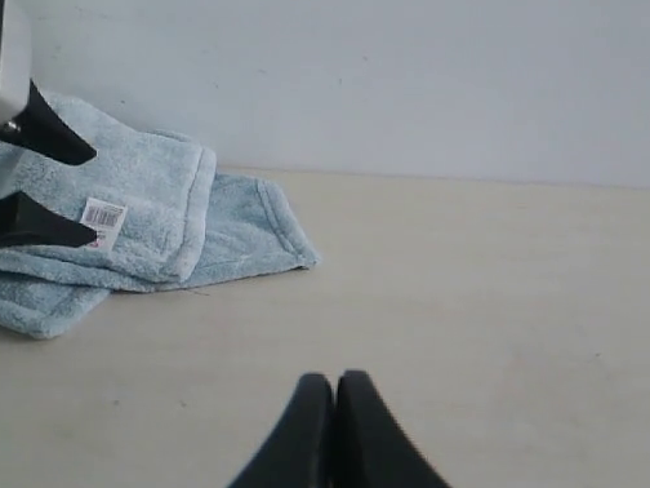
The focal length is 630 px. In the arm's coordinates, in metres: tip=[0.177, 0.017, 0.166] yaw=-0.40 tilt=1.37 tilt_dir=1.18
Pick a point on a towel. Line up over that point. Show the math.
Towel: at (150, 212)
Where the gripper would land: below the image
Gap right in the image ~ -0.144 m
Gap up in the image ~ 0.356 m
Image right, in the arm's axes = (cos(yaw), sin(yaw)) = (cos(-0.40), sin(-0.40)) = (0.921, -0.389)
Image up, in the arm's axes = (-sin(yaw), cos(yaw)) = (0.389, 0.921)
Move = gap right * image right + gap up * image up = -0.144 * (0.921, -0.389) + 0.356 * (0.389, 0.921) = (0.006, 0.384) m
Target = tip + move = (0.177, 0.017) + (0.006, 0.384) = (0.183, 0.401) m
Distance to move = sqrt(0.006**2 + 0.384**2) = 0.384 m
Lined up before moving (within 0.02 m)? 0.384 >= 0.02, so no
